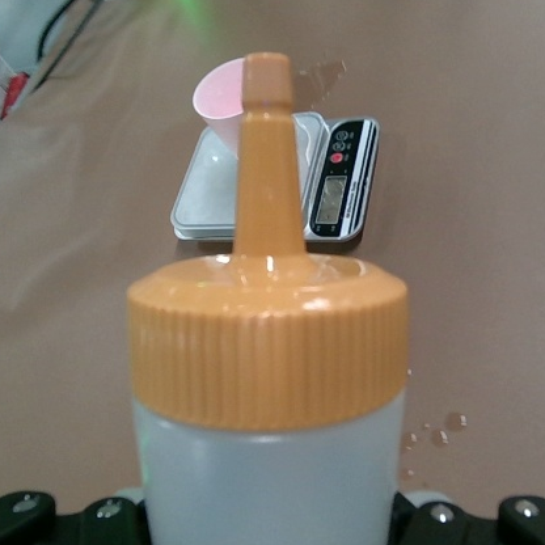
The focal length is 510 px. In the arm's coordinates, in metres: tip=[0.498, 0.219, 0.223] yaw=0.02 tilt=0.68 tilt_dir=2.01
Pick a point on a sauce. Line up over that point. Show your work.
Sauce: at (270, 394)
Spot straight below the gripper: (290, 463)
Error right in the image ≈ 0.027 m (measured in the arm's xy plane; from this camera angle, the point appears left of the landing spot)
Error up in the image ≈ -0.002 m
Image right, in the arm's axes = (cos(yaw), sin(yaw)) = (cos(0.02), sin(0.02)) = (1.000, 0.020)
Image up, in the arm's axes = (-sin(yaw), cos(yaw)) = (-0.020, 1.000)
Move = error right × image right + error up × image up = 0.027 × (1.000, 0.020) + (-0.002) × (-0.020, 1.000) = (0.027, -0.001) m
Target = tip + move = (0.498, 0.219) + (0.027, -0.001) = (0.525, 0.218) m
Length of the move = √(0.027² + (-0.001)²) = 0.027 m
Lined up before the move (within 0.02 m)? 0.027 ≥ 0.02, so no
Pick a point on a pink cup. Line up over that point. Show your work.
Pink cup: at (219, 94)
Spot straight below the gripper: (290, 463)
Error right in the image ≈ -0.118 m
Error up in the image ≈ 0.334 m
Image right, in the arm's axes = (cos(yaw), sin(yaw)) = (cos(0.02), sin(0.02)) = (1.000, 0.020)
Image up, in the arm's axes = (-sin(yaw), cos(yaw)) = (-0.020, 1.000)
Move = error right × image right + error up × image up = -0.118 × (1.000, 0.020) + 0.334 × (-0.020, 1.000) = (-0.125, 0.332) m
Target = tip + move = (0.498, 0.219) + (-0.125, 0.332) = (0.373, 0.551) m
Length of the move = √((-0.125)² + 0.332²) = 0.355 m
Lined up before the move (within 0.02 m)? 0.355 ≥ 0.02, so no
